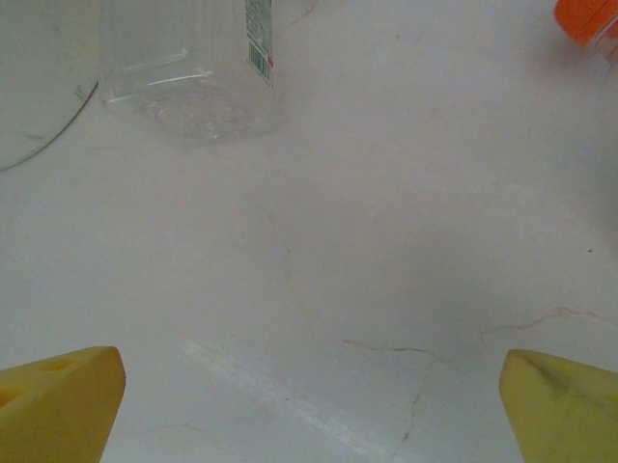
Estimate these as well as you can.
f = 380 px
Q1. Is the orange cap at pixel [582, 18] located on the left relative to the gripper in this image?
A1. Nope.

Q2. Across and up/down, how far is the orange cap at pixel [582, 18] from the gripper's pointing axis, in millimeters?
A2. Right by 81 mm; up by 79 mm.

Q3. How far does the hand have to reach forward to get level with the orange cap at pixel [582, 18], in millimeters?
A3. Around 61 mm.

